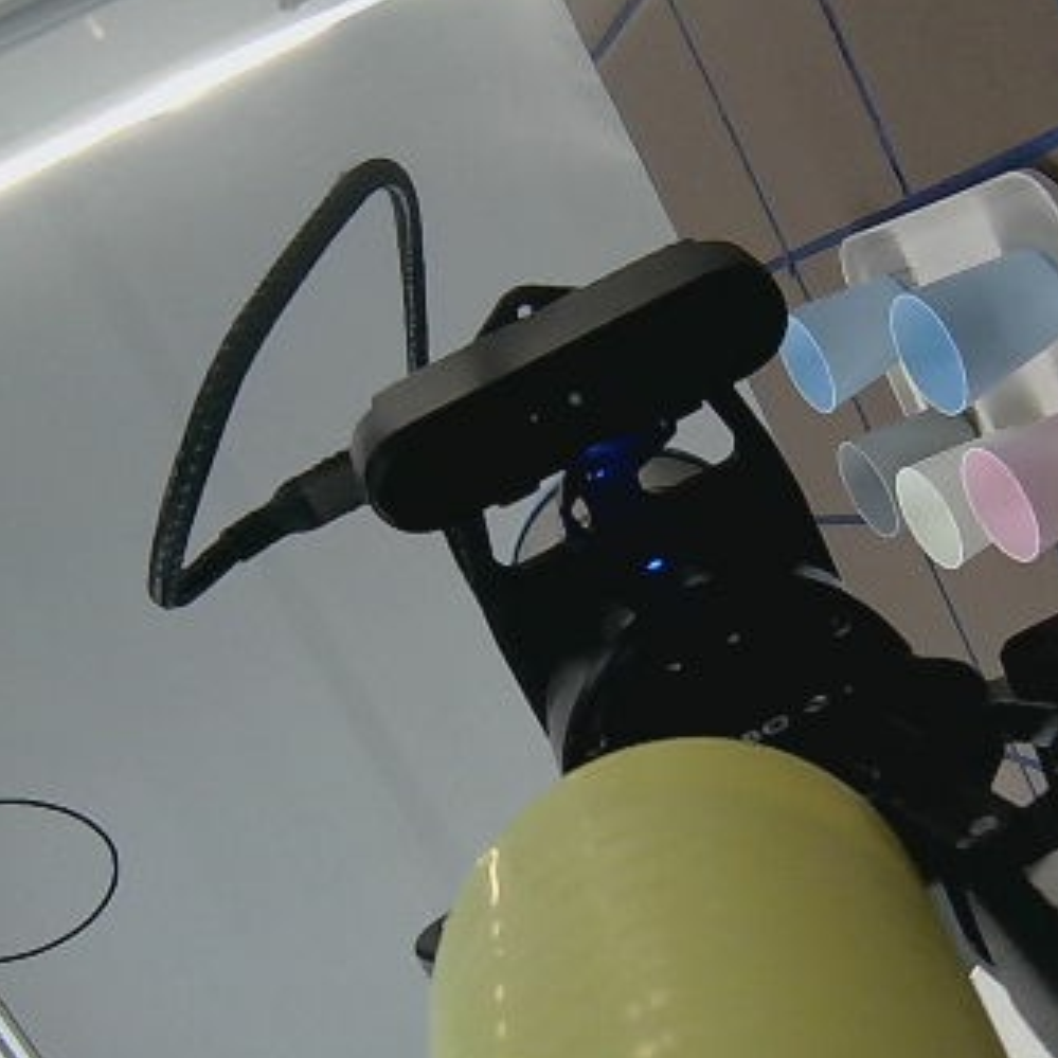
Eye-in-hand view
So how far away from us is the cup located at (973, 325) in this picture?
Roughly 83.2 cm
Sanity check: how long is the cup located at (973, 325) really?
Roughly 10.1 cm
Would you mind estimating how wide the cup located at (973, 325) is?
Roughly 6.3 cm
